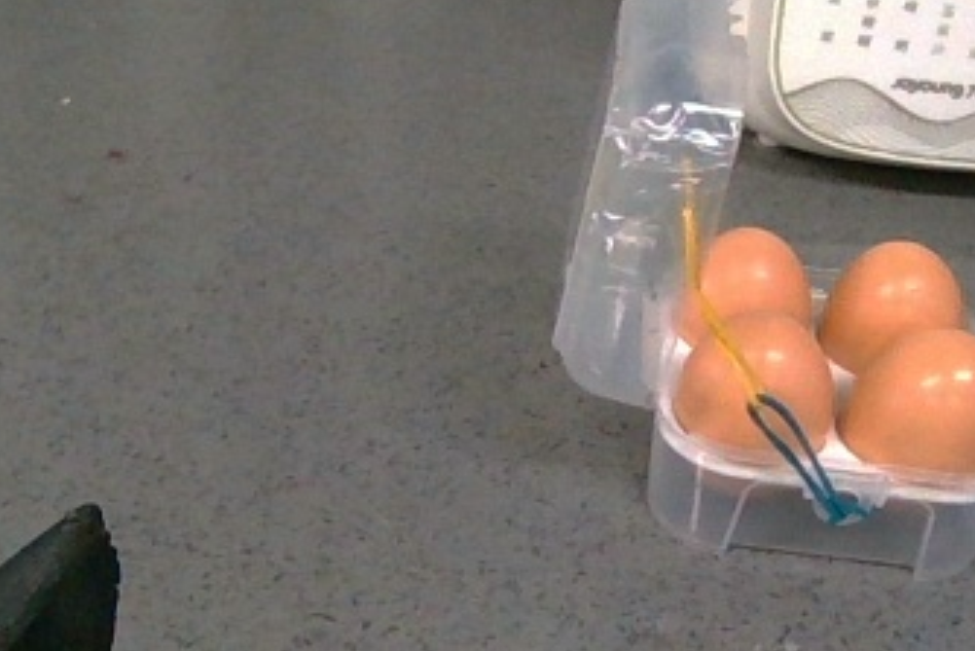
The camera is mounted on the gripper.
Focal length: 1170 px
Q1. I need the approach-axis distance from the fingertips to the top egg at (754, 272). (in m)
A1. 0.221 meters.

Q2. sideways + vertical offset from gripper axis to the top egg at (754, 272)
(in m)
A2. Right 0.070 meters, down 0.092 meters.

